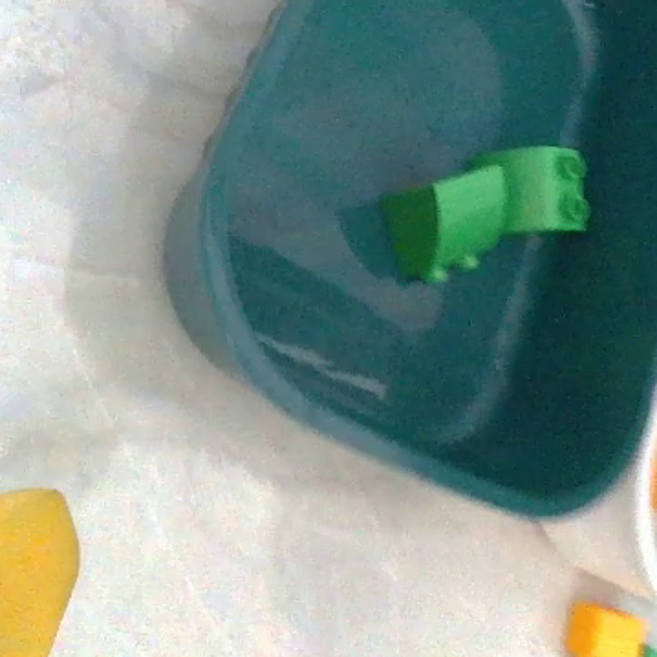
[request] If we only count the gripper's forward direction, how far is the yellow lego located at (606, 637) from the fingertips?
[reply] approx. 4.8 inches
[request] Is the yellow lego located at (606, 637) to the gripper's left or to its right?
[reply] right
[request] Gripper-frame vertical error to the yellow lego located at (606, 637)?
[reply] 7.6 inches down
